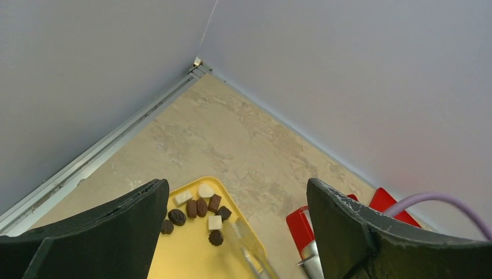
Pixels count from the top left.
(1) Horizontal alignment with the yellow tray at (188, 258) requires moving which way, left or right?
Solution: left
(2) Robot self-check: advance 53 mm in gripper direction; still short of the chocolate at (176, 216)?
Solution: Yes
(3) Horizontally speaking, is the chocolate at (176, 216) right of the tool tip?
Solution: No
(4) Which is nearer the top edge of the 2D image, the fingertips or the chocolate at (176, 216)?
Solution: The fingertips
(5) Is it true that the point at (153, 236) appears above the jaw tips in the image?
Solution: No
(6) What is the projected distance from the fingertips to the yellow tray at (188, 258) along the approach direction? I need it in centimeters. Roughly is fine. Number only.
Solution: 6
